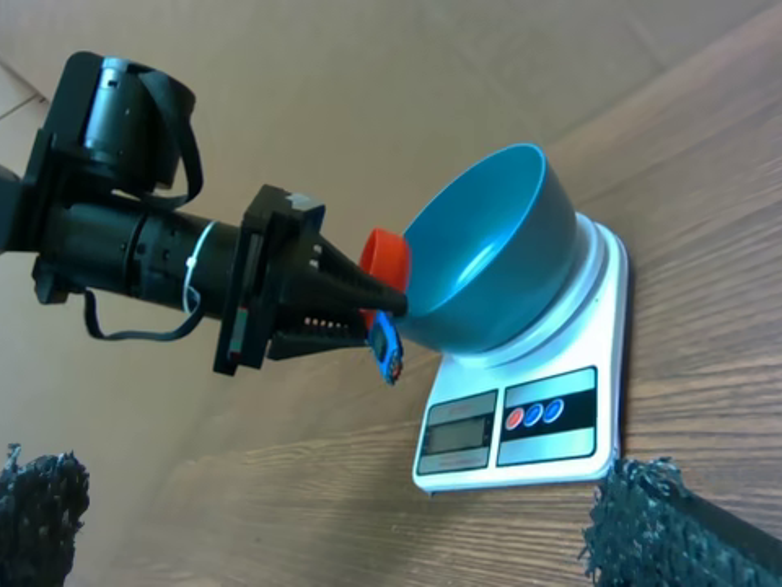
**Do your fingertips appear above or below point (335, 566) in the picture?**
The fingertips appear above point (335, 566) in the picture.

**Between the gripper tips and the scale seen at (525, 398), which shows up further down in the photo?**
In the photo, the gripper tips appear further down.

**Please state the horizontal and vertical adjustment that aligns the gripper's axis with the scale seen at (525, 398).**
Move 11.2 cm to the right and 13.0 cm down.

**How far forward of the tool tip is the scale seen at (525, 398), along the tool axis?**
About 20.6 cm.

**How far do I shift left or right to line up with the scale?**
My estimate is 11.2 cm to the right.

